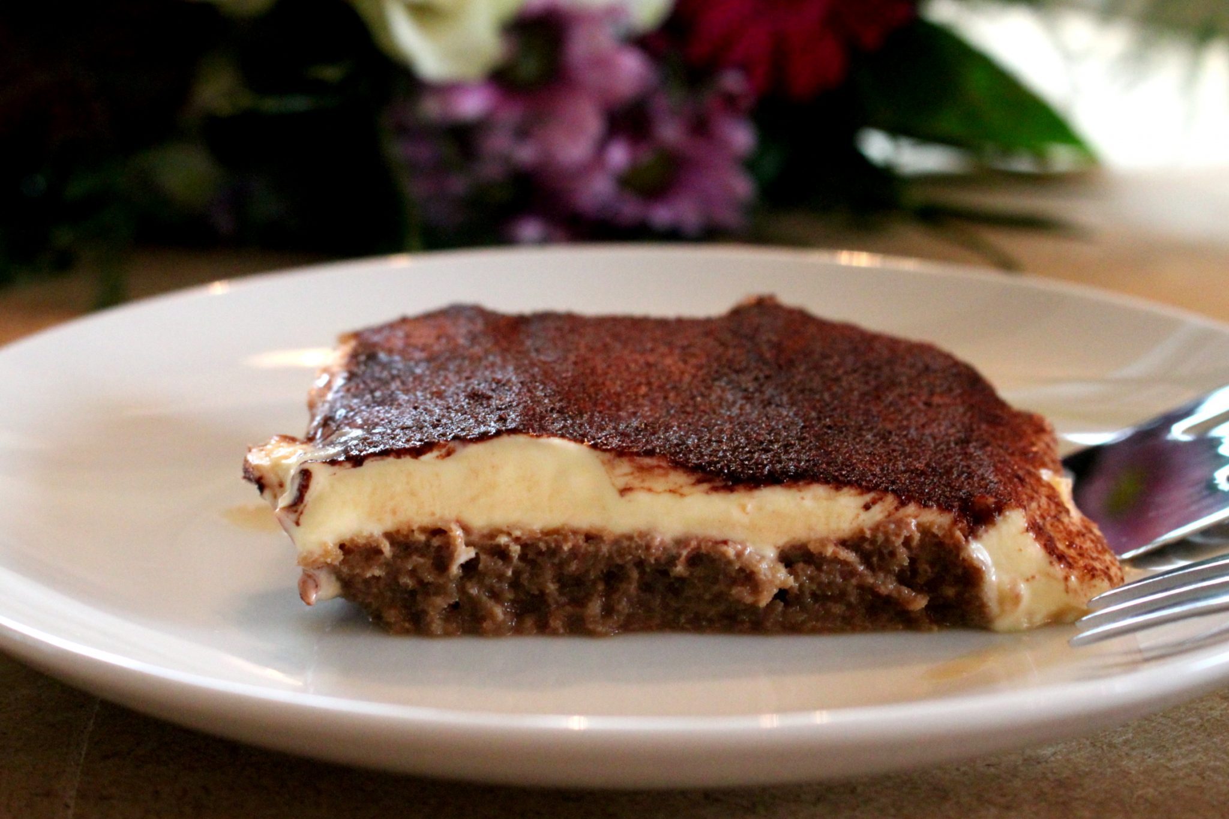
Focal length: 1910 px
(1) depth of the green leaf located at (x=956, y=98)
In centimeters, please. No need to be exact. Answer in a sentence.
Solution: The z-distance from the camera to the green leaf located at (x=956, y=98) is 45 centimeters.
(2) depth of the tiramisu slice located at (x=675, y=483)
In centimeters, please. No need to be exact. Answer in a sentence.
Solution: The z-distance from the camera to the tiramisu slice located at (x=675, y=483) is 25 centimeters.
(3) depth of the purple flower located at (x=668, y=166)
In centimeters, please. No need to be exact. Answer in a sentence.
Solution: The z-distance from the camera to the purple flower located at (x=668, y=166) is 44 centimeters.
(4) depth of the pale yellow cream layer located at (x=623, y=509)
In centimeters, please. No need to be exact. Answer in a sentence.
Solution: The z-distance from the camera to the pale yellow cream layer located at (x=623, y=509) is 25 centimeters.
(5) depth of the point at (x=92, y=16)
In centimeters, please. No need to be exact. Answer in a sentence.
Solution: The z-distance from the camera to the point at (x=92, y=16) is 41 centimeters.
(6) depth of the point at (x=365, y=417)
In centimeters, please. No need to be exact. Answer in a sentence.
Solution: The z-distance from the camera to the point at (x=365, y=417) is 26 centimeters.
